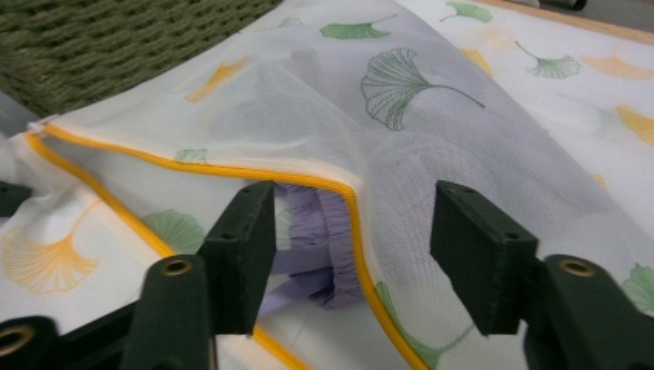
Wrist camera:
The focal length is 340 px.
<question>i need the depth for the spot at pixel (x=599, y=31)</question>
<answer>roughly 32.5 cm</answer>
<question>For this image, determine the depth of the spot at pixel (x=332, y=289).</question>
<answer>roughly 16.2 cm</answer>
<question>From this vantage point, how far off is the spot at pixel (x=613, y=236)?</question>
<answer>roughly 18.1 cm</answer>
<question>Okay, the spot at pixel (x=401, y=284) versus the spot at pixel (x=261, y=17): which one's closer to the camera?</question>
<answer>the spot at pixel (x=401, y=284)</answer>
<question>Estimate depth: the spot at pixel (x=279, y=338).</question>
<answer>roughly 15.1 cm</answer>
